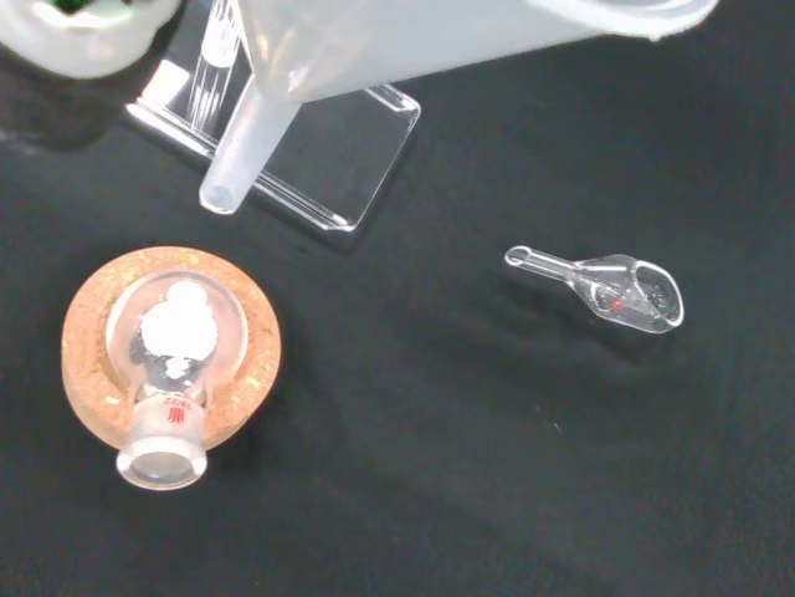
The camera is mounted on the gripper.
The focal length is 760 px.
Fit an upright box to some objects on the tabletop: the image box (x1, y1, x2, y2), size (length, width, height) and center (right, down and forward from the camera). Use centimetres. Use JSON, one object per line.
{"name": "small glass scoop", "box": [504, 246, 684, 333], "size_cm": [10.0, 3.1, 2.2], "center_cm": [10.8, -0.8, 40.3]}

